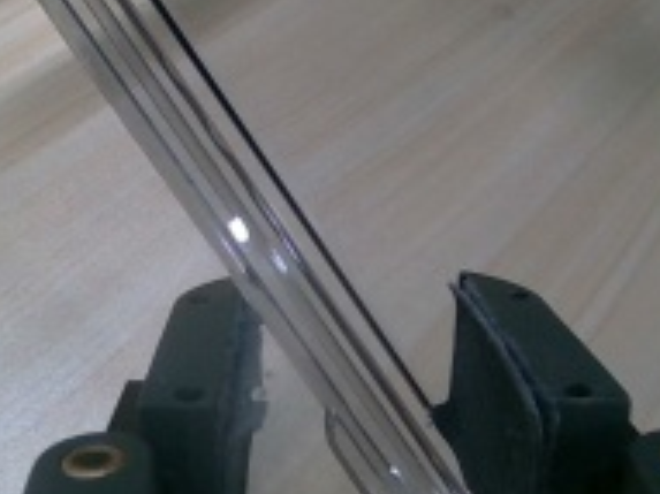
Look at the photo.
sensor-to-spot at 181,461 distance: 0.072 metres.
estimated depth of the spot at 509,63: 0.204 metres.
the spot at 568,88 observed depth: 0.205 metres.
